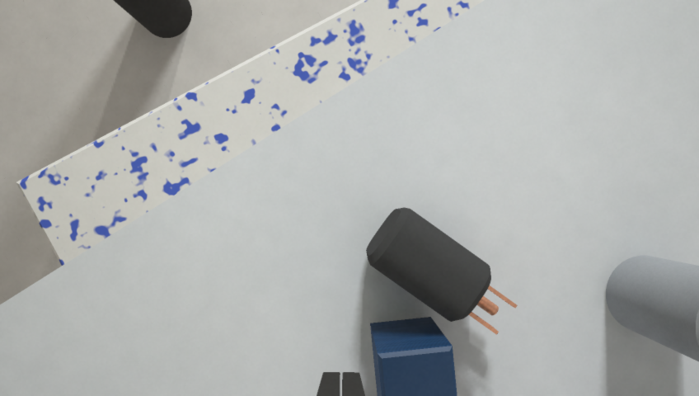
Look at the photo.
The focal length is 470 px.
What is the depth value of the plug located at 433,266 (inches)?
6.9

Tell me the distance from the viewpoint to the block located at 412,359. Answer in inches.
6.7

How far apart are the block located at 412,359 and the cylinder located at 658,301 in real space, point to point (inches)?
3.8

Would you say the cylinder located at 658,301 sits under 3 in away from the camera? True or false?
False.

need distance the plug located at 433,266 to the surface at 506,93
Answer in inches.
3.6

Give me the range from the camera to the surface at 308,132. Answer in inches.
8.3

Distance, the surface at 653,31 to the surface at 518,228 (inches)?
4.2

